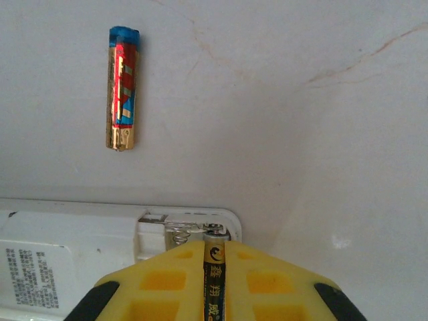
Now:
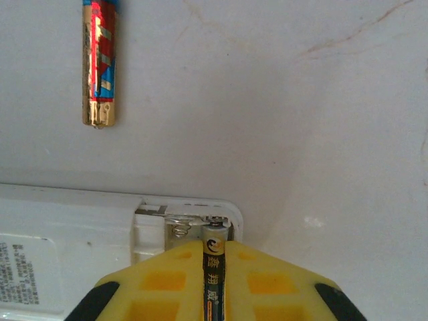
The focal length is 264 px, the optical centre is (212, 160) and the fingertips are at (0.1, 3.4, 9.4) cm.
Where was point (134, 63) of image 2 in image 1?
[151, 93]
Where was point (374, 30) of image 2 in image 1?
[374, 60]
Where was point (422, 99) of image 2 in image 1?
[426, 124]
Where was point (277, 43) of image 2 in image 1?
[280, 74]
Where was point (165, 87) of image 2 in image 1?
[178, 114]
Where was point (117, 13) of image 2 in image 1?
[137, 52]
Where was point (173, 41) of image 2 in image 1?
[186, 74]
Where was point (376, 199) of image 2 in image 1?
[382, 217]
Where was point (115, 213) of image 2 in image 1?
[121, 222]
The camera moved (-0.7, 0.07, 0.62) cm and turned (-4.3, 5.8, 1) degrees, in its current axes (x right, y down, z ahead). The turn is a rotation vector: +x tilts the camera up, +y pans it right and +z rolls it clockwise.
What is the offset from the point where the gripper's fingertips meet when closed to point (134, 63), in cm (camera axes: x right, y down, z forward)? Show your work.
Same point in image 1: (151, 93)
Lens distortion: small
With the camera's turn undone = (151, 93) rotated by (4.3, -5.8, -1) degrees = (119, 70)
Shift in x = 119 - 134 = -15 px
Pixels from centre = 119 - 212 = -93 px
Depth = (focal length × move right - pixels from centre × move ahead) / shift = (264 × (-0.7) - (-93) × 0.62) / (-15) = (-184.8 - (-57.66)) / (-15) = -127.14 / (-15) = 8.5 cm
Right of the camera = (x - centre x) × depth / focal length = (134 - 212) × 8.5 / 264 = -2.5 cm
Down from the camera = (y - centre y) × depth / focal length = (63 - 160) × 8.5 / 264 = -3.1 cm
Offset = (right, down, depth) - fingertips = (-2.5, -3.1, 8.5) - (0.1, 3.4, 9.4) = (-2.6, -6.5, -0.9) cm
Is that point where the fingertips would close? no
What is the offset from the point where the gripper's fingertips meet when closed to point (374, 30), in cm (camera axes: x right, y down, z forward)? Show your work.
Same point in image 1: (374, 60)
Lens distortion: small
With the camera's turn undone = (374, 60) rotated by (4.3, -5.8, -1) degrees = (342, 40)
Shift in x = 342 - 374 = -32 px
Pixels from centre = 342 - 212 = 130 px
Depth = (focal length × move right - pixels from centre × move ahead) / shift = (264 × (-0.7) - 130 × 0.62) / (-32) = (-184.8 - 80.6) / (-32) = -265.4 / (-32) = 8.3 cm
Right of the camera = (x - centre x) × depth / focal length = (374 - 212) × 8.3 / 264 = 5.1 cm
Down from the camera = (y - centre y) × depth / focal length = (30 - 160) × 8.3 / 264 = -4.1 cm
Offset = (right, down, depth) - fingertips = (5.1, -4.1, 8.3) - (0.1, 3.4, 9.4) = (5.0, -7.5, -1.1) cm
Is that point where the fingertips would close? no
